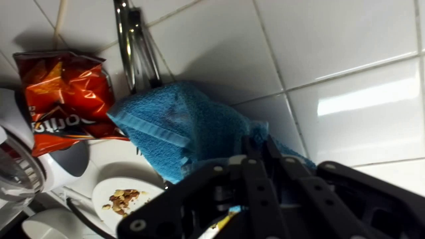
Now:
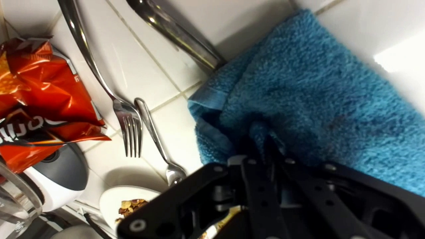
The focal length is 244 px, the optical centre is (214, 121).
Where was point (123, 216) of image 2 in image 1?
[112, 204]
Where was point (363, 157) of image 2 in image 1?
hidden
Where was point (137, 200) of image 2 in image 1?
[131, 190]
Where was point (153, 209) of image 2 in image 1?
on the gripper
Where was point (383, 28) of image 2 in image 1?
[326, 103]
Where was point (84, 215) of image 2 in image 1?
[66, 199]
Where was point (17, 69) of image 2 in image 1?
[70, 78]
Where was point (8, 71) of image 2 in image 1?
[58, 77]
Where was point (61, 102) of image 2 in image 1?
[94, 106]
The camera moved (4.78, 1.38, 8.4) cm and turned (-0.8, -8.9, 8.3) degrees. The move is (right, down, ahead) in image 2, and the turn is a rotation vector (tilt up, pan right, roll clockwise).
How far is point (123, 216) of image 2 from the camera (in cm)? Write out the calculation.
Match in image 1: (112, 204)
Lens distortion: small
With the camera's turn undone = (112, 204) rotated by (0.8, 8.9, -8.3) degrees = (166, 207)
Parallax in x = 166 − 123 = 43 px
Pixels from centre = 166 − 214 = -48 px
Depth = (focal length × move right − pixels from centre × move ahead) / parallax = (244 × 4.78 − (-48) × 8.4) / 43 = (1166.32 − (-403.2)) / 43 = 1569.52 / 43 = 36.5 cm
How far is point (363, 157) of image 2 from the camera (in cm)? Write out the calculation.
Match in image 1: hidden, so can't triangulate
Depth ≈ 14.8 cm
